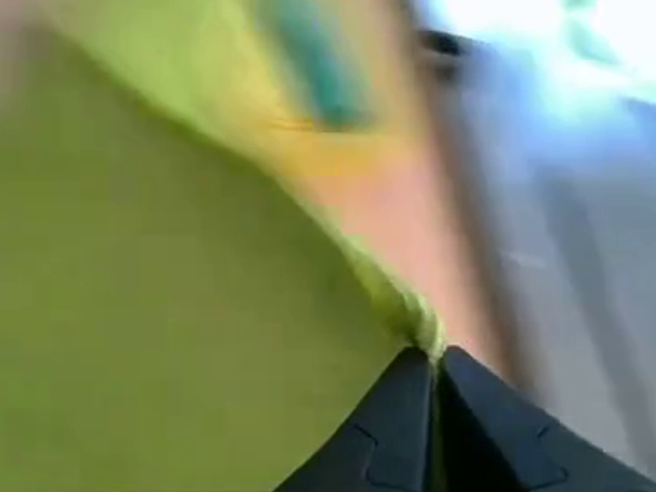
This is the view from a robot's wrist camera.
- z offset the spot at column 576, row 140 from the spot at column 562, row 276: 43 centimeters
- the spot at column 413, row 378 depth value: 9 centimeters
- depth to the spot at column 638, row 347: 197 centimeters
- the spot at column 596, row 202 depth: 226 centimeters
